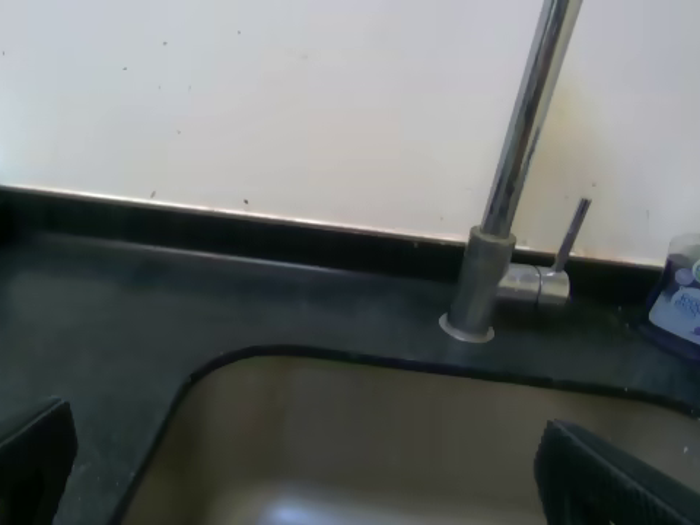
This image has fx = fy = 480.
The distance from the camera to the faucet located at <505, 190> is 0.408 m.
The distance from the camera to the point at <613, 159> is 0.528 m.
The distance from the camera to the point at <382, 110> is 0.493 m.
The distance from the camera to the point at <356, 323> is 0.448 m.
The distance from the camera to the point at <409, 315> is 0.476 m.
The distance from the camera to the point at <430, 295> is 0.521 m.
